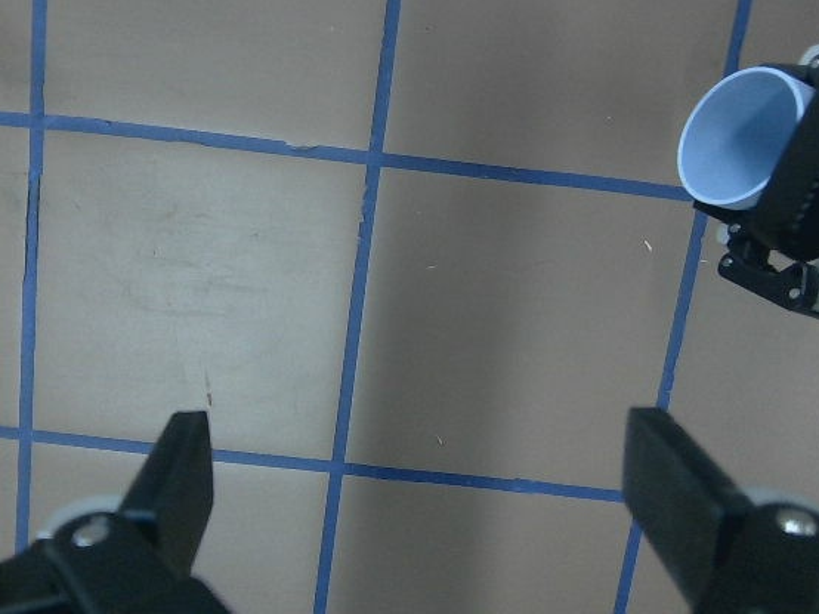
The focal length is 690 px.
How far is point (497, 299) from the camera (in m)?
0.509
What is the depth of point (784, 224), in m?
0.302
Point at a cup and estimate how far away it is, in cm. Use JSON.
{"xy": [741, 126], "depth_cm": 36.8}
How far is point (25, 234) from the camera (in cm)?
49.9
